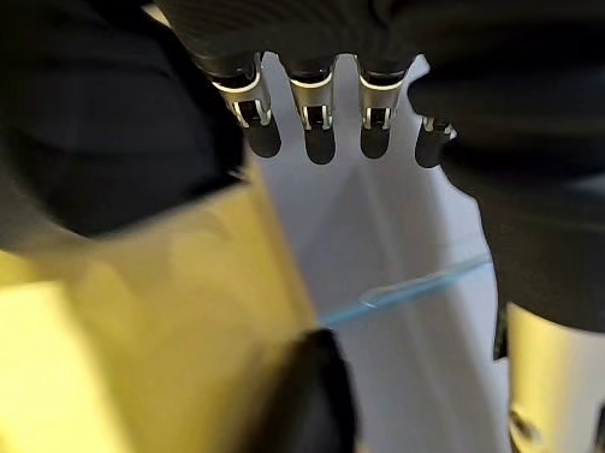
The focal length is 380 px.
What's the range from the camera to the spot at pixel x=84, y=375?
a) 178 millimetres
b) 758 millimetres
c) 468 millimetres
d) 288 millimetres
a
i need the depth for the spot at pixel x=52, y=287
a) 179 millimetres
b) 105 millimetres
a
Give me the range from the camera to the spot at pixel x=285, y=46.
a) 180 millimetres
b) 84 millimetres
b
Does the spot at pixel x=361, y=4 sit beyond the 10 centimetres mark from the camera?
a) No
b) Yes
a
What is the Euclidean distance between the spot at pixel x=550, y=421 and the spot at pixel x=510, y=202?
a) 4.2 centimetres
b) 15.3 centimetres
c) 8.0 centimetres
a
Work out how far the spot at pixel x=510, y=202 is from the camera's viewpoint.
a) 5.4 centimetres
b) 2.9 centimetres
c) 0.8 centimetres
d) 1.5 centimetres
a
